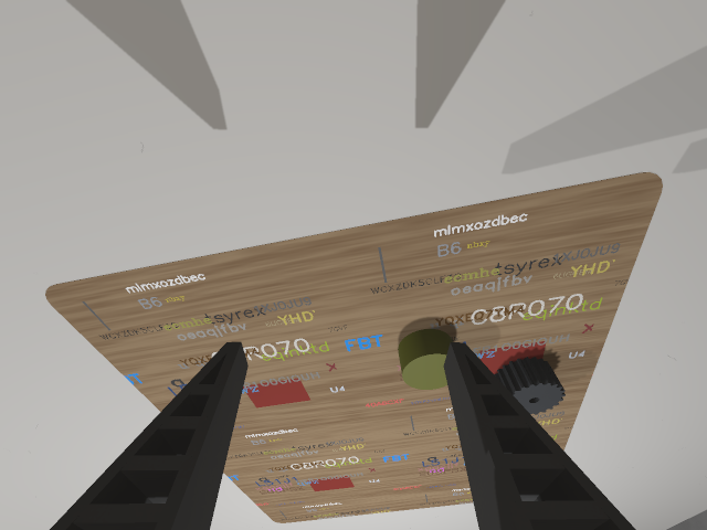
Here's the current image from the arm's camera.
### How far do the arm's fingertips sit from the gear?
0.180 metres.

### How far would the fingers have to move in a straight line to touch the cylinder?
0.112 metres.

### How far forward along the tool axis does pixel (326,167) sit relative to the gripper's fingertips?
0.081 metres.

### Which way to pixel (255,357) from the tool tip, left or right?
Left.

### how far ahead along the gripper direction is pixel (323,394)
0.077 metres.

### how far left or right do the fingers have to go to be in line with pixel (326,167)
Left by 0.010 metres.

